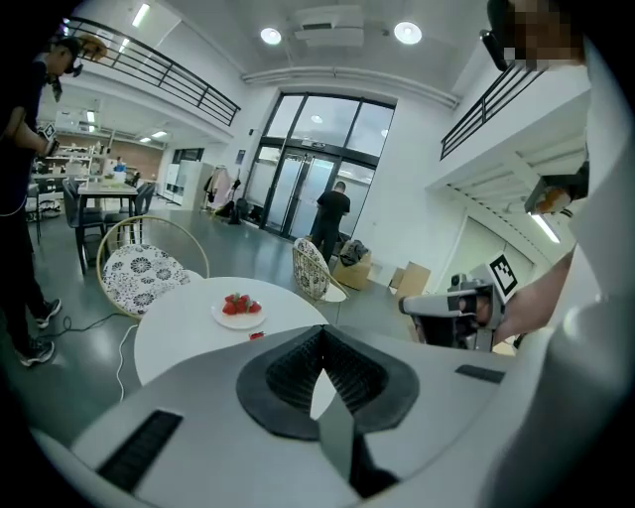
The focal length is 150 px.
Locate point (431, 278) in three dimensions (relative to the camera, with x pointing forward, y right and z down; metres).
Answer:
(3.105, 2.685, 0.589)

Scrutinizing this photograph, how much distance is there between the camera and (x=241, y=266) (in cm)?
214.2

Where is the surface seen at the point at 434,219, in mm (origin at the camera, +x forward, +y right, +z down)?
(2907, 2623, -783)

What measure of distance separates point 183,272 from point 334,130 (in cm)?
446.8

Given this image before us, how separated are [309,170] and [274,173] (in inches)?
39.07

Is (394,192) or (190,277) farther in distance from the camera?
(394,192)

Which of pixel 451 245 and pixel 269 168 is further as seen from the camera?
pixel 269 168

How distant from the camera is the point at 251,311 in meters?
0.370

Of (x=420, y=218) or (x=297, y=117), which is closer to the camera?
(x=420, y=218)

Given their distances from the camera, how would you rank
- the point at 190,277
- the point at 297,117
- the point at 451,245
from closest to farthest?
1. the point at 190,277
2. the point at 451,245
3. the point at 297,117

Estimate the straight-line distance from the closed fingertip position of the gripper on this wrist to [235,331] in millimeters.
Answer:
311

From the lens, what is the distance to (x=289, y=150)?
3.688 metres

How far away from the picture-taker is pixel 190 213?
334.7cm

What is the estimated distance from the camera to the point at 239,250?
2.578 m

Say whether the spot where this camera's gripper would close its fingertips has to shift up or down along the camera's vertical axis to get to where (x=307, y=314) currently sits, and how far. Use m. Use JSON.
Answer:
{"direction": "down", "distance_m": 0.144}

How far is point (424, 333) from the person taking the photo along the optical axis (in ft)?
0.621

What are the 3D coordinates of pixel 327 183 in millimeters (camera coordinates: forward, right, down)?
(3638, 217, -1824)

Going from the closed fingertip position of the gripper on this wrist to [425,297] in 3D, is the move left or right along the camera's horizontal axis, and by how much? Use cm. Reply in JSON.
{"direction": "right", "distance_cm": 13.1}

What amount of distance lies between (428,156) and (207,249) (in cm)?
492.8

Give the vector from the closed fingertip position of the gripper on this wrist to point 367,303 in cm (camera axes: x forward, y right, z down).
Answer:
(209.3, 73.7, 71.1)

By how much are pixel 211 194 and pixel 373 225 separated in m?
4.393

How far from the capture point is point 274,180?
3869 millimetres

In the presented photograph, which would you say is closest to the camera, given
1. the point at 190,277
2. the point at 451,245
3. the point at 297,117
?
the point at 190,277

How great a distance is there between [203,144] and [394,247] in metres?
6.465

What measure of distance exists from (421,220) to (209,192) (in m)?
5.490

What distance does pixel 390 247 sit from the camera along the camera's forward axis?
324.2 centimetres

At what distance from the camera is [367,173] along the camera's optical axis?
11.067 feet
